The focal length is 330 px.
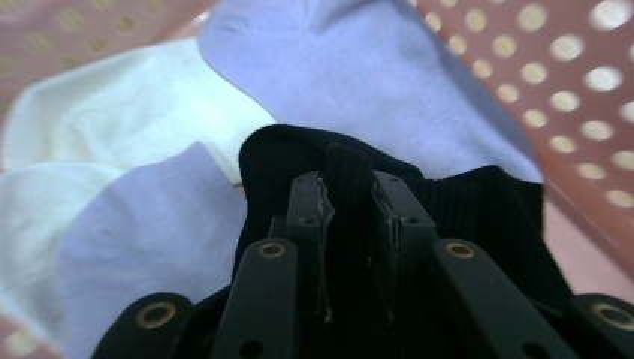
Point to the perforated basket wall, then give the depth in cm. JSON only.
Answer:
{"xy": [568, 68], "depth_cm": 11.0}

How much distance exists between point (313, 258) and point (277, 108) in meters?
0.10

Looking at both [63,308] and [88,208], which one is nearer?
[63,308]

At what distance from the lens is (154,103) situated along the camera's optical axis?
15.3 cm

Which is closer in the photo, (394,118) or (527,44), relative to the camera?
(527,44)

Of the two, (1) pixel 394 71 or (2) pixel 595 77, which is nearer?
(2) pixel 595 77

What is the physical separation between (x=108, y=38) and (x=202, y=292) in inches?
4.65

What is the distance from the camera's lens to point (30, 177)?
0.421 ft

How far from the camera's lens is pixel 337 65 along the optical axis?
0.15 metres

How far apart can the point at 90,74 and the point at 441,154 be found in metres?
0.16

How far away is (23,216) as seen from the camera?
0.12 m

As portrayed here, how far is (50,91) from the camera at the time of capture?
0.457 ft

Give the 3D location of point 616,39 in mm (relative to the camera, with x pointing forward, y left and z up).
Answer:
(94, -87, 41)

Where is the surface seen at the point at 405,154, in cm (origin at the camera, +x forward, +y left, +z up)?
(14.7, -4.0, 1.1)

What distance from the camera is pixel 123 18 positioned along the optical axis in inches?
5.55

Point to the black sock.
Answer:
(347,180)

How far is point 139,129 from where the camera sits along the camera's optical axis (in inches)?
5.89

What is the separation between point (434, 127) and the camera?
0.486 feet
